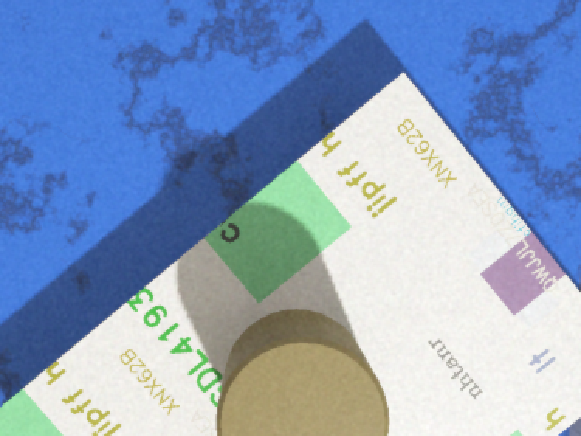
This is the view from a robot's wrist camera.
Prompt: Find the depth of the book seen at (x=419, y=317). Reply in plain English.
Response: Roughly 248mm from the viewpoint.

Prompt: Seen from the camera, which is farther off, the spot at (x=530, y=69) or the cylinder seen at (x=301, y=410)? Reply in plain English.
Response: The spot at (x=530, y=69) is the farther one.

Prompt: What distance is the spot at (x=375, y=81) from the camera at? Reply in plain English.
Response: About 273mm.

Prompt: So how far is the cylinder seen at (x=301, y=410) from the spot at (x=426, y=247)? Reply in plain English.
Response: Estimated: 75mm.

